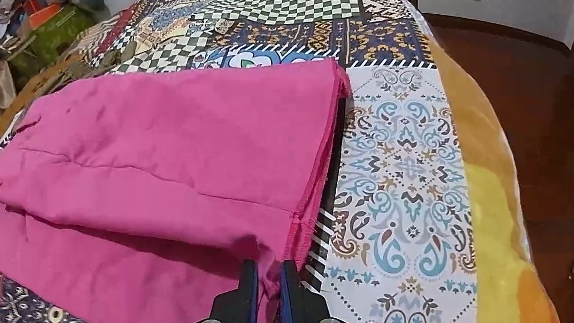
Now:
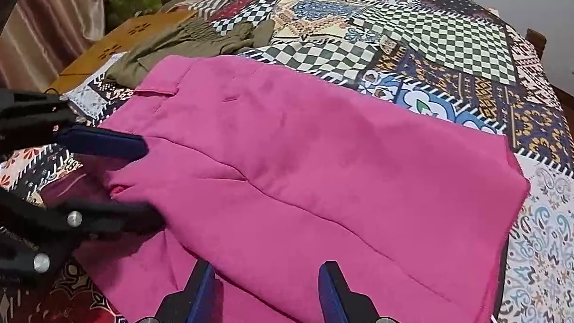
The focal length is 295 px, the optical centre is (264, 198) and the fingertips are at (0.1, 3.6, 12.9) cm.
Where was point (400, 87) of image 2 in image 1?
[225, 56]
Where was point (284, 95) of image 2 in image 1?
[105, 94]
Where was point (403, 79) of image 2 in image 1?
[228, 48]
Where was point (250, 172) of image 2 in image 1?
[73, 155]
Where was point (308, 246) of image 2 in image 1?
[111, 190]
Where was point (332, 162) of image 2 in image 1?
[138, 128]
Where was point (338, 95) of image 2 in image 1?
[146, 78]
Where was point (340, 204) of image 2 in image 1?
[138, 159]
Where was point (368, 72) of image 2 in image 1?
[197, 54]
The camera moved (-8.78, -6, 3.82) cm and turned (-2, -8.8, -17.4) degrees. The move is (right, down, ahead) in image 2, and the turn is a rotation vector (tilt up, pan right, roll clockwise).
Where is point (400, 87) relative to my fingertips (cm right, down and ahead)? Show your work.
Same point in image 1: (225, 56)
Lens distortion: too large to triangulate
Depth ≈ 27.1 cm
Right of the camera ≈ 14.4 cm
Down from the camera ≈ -11.7 cm
From the fingertips = (right, down, depth) - fingertips = (14.4, -11.7, 27.1) - (0.1, 3.6, 12.9) = (14.3, -15.3, 14.2) cm
Would the fingertips close on that exact spot? no
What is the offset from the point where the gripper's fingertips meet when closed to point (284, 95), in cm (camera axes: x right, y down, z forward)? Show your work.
Same point in image 1: (105, 94)
Lens distortion: too large to triangulate
Depth ≈ 19.8 cm
Right of the camera ≈ 1.4 cm
Down from the camera ≈ -7.2 cm
From the fingertips = (right, down, depth) - fingertips = (1.4, -7.2, 19.8) - (0.1, 3.6, 12.9) = (1.3, -10.8, 6.9) cm
Would the fingertips close on that exact spot? no
